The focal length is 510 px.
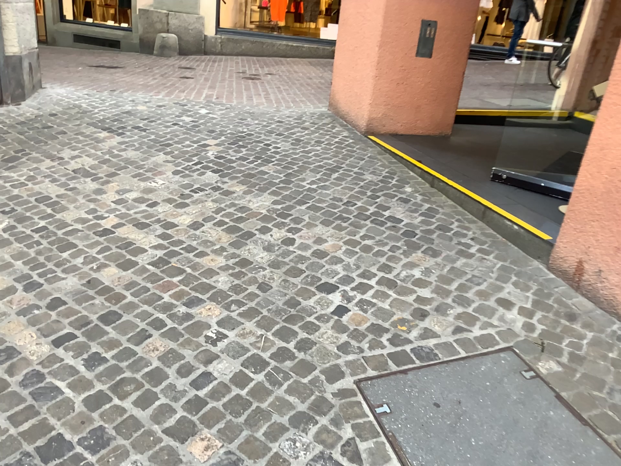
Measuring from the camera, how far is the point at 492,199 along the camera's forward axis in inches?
128

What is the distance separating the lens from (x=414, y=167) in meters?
3.97

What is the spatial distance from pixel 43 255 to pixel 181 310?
924mm

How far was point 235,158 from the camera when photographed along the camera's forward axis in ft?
13.3

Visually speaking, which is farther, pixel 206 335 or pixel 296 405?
pixel 206 335

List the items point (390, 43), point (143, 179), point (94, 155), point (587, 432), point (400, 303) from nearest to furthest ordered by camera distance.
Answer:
1. point (587, 432)
2. point (400, 303)
3. point (143, 179)
4. point (94, 155)
5. point (390, 43)

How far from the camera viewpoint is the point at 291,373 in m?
1.97

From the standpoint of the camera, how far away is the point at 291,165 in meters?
3.96

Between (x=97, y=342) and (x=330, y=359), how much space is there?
3.11 ft

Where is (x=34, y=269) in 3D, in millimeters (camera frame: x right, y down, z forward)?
(-1347, 179, 2551)

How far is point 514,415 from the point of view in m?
1.83

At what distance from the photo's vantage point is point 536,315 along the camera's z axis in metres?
2.38

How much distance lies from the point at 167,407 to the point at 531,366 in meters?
1.42

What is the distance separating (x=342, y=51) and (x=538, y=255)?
2932 millimetres

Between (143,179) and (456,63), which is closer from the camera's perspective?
(143,179)

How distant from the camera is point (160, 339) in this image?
2.12m

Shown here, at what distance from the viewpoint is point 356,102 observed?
4.79 m

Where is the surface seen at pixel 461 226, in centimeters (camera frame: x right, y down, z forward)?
(96, -5, 317)

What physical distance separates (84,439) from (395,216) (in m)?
2.18

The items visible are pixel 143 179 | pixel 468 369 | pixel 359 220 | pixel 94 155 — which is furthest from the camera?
pixel 94 155

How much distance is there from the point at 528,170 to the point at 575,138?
0.84m

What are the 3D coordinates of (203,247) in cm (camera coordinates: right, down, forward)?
(-56, 8, 281)

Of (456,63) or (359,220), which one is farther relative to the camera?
(456,63)
